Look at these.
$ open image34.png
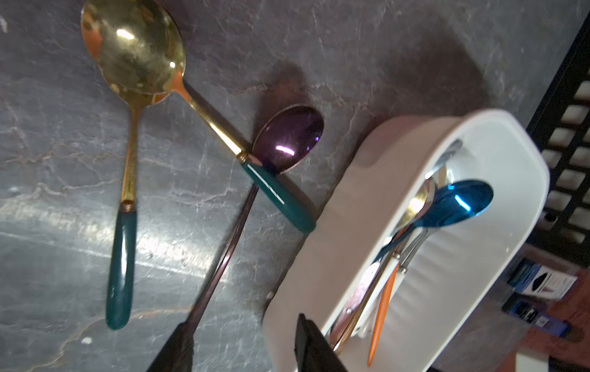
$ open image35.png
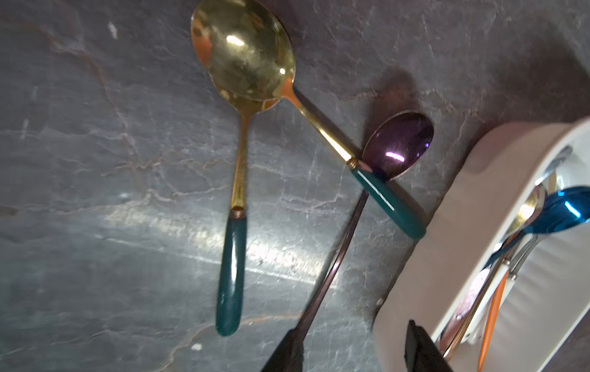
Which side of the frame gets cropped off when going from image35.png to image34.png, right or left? Left
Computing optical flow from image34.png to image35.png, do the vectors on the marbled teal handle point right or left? Right
